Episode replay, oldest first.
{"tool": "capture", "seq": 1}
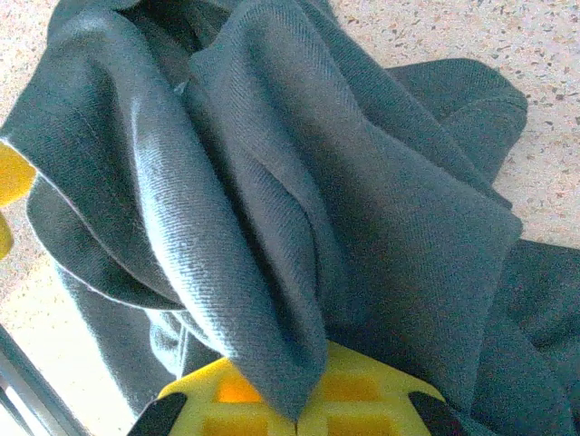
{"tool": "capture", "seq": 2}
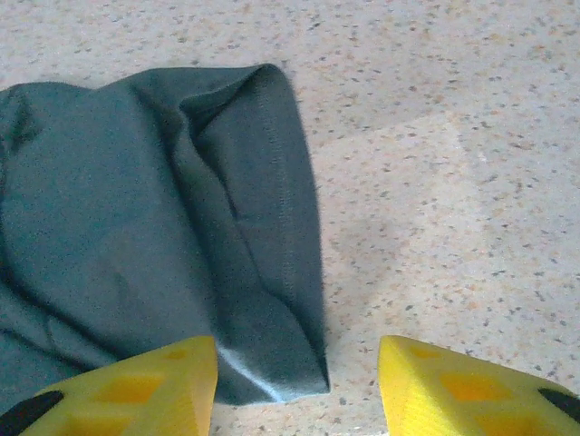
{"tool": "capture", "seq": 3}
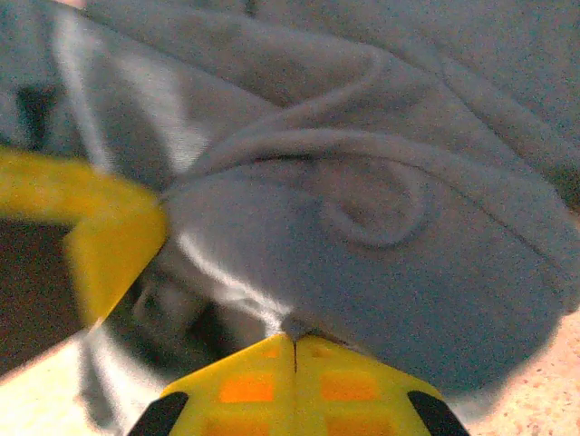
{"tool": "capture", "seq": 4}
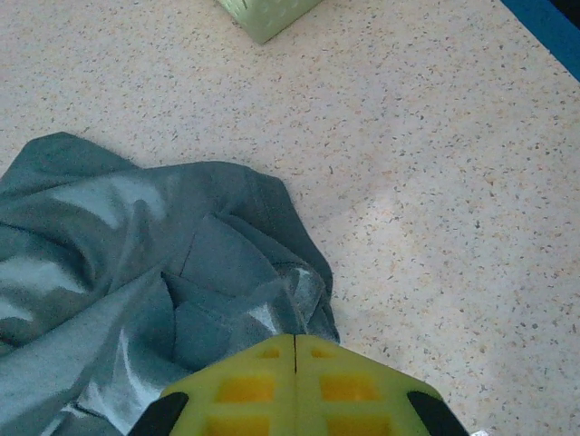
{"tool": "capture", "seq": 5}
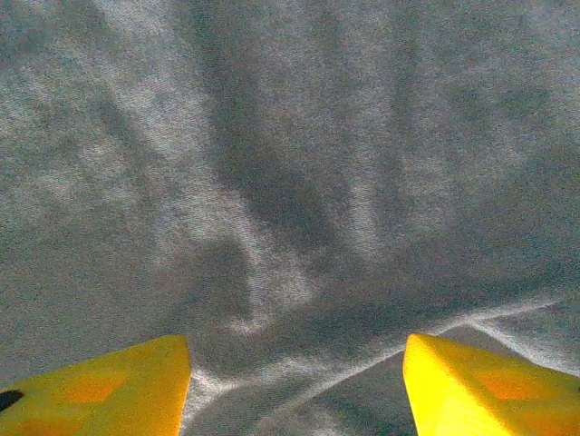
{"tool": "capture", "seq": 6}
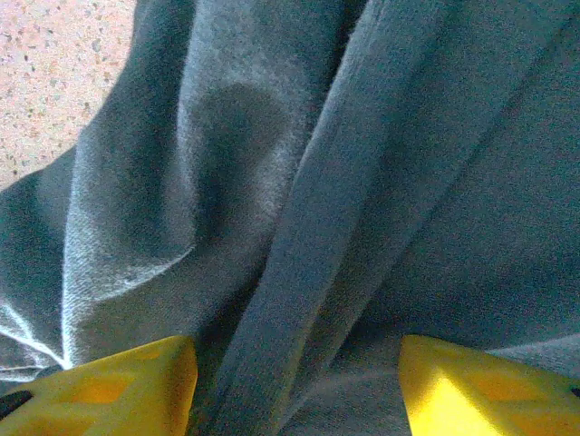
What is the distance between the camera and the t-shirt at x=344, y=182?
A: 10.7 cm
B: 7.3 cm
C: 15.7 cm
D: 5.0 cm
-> B
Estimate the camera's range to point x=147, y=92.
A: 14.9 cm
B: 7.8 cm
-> B
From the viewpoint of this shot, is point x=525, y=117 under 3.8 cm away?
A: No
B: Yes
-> A
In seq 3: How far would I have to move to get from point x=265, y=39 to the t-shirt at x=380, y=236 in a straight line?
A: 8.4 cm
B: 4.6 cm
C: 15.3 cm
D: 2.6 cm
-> A
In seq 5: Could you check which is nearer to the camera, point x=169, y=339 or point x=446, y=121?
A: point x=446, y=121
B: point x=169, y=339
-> B
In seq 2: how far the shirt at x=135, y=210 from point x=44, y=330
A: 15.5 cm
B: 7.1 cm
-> B
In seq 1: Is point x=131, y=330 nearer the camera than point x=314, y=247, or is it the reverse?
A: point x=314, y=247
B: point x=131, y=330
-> A
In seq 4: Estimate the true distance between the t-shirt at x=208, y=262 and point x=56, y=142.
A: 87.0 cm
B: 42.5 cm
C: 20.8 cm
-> C
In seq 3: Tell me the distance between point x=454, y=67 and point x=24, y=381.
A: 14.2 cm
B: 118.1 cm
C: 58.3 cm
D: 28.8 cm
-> D
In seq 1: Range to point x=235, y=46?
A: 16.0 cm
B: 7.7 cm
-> B
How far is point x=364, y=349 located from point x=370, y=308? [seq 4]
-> 2.9 cm
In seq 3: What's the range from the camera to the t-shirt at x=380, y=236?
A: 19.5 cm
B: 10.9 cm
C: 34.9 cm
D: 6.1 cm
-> B
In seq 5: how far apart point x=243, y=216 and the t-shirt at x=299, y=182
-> 2.6 cm
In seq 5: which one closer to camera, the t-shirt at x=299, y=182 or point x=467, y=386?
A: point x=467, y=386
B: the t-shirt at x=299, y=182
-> A
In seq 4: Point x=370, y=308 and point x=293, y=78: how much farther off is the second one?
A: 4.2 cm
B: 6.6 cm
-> B
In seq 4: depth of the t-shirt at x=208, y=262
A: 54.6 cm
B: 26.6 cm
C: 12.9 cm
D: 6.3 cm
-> B
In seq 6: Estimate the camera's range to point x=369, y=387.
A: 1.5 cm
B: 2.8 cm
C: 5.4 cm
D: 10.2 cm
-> D
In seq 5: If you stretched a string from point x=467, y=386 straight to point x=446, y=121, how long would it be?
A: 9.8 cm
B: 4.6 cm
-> A
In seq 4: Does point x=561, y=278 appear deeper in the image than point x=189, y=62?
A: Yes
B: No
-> B
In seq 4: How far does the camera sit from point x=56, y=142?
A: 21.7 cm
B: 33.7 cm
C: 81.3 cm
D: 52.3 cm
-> B
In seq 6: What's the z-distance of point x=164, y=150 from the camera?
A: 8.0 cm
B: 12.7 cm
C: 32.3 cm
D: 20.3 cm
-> A
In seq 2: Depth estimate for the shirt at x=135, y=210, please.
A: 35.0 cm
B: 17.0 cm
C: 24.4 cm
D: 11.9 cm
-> B
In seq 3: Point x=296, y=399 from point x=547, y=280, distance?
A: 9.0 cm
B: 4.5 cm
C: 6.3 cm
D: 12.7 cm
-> A
